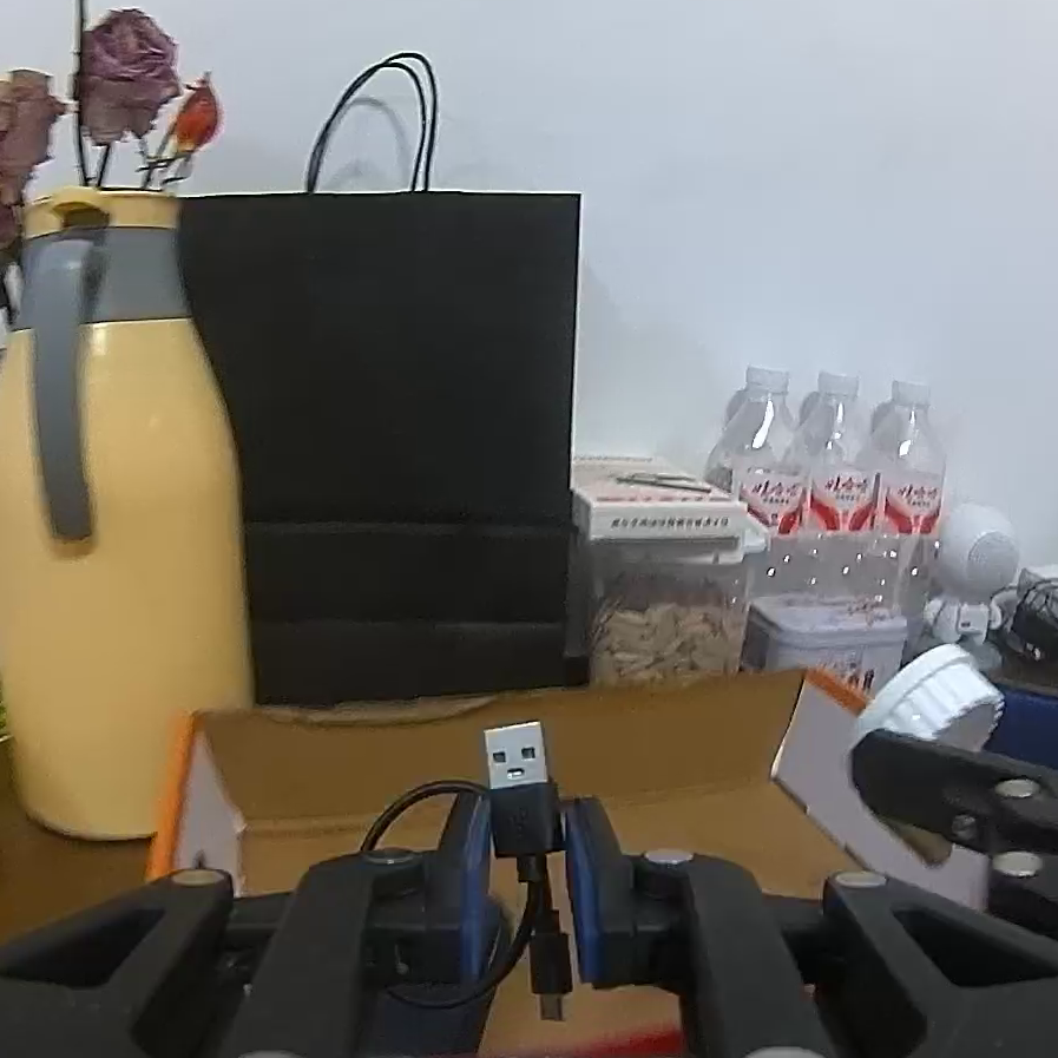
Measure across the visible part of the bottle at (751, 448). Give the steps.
Actual size ≈ 6.2 cm
Opposite edges: (716, 444), (796, 454)
Size in the image = √((796 - 716)² + (454 - 444)²) = 81 px
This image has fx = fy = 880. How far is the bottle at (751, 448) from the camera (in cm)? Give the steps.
Depth = focal length × actual size / size in the image = 880 × 6.2 / 81 = 67.4 cm
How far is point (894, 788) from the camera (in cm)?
16.8
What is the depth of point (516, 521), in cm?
52.8
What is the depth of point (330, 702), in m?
0.545
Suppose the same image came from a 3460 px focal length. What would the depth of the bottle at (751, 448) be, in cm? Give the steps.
Depth = focal length × actual size / size in the image = 3460 × 6.2 / 81 = 264.8 cm
